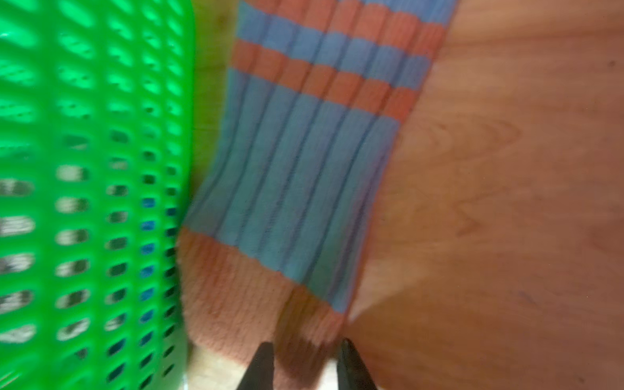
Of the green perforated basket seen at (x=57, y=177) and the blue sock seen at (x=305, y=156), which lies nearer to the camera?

green perforated basket

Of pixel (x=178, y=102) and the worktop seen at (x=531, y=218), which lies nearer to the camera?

worktop seen at (x=531, y=218)

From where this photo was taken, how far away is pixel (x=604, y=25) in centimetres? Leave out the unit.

7.4

